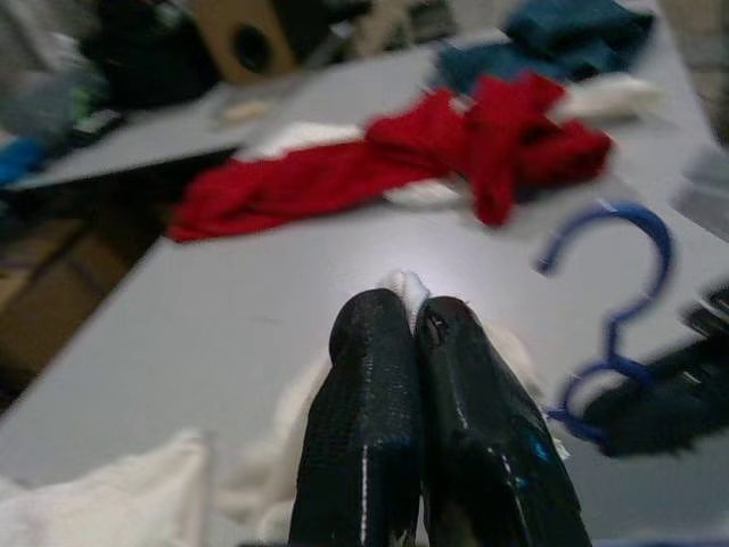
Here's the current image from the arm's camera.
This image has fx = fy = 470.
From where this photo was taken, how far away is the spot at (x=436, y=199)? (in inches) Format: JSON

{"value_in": 20.5}

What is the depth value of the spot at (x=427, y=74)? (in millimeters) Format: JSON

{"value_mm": 808}

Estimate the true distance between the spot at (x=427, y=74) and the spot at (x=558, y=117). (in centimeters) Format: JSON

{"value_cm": 34.1}

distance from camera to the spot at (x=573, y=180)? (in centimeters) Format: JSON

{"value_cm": 48.1}

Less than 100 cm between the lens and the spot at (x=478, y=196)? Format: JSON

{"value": true}

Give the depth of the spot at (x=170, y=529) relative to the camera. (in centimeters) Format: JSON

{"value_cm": 33.9}

